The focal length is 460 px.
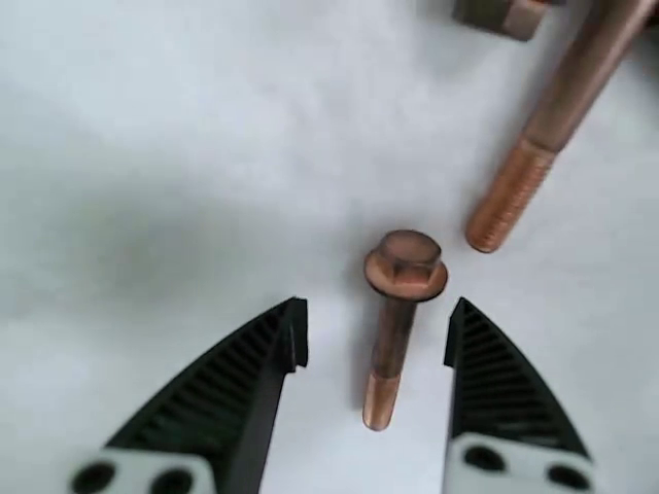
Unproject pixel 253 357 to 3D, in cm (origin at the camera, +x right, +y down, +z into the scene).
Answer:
(-1.7, 2.6, 10.7)

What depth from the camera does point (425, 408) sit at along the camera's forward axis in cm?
16.4

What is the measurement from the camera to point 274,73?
10.5 cm

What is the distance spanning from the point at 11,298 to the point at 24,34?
0.07m

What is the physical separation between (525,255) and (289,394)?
8.8 cm

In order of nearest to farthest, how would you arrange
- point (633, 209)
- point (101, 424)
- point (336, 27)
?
point (336, 27) < point (633, 209) < point (101, 424)

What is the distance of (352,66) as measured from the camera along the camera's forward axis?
0.344 ft

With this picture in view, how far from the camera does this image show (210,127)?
110 mm

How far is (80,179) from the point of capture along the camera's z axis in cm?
11.6

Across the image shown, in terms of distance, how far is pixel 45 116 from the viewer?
108mm

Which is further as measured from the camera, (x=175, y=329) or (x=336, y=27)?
(x=175, y=329)

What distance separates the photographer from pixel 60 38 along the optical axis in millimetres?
99

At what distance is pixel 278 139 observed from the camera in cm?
11.2

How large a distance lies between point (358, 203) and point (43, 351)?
0.11 metres

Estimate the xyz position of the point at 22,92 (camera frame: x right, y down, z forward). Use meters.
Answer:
(-0.069, -0.035, 0.105)

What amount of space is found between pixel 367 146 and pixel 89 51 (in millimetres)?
65

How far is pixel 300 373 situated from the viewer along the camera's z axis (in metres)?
0.15

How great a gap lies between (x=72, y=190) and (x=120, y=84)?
3.1cm

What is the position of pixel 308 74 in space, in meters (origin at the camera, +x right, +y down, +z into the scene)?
(-0.005, -0.039, 0.105)

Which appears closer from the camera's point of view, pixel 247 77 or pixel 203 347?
pixel 247 77

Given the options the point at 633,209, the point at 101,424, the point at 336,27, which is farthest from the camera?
the point at 101,424

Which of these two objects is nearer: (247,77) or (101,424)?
(247,77)
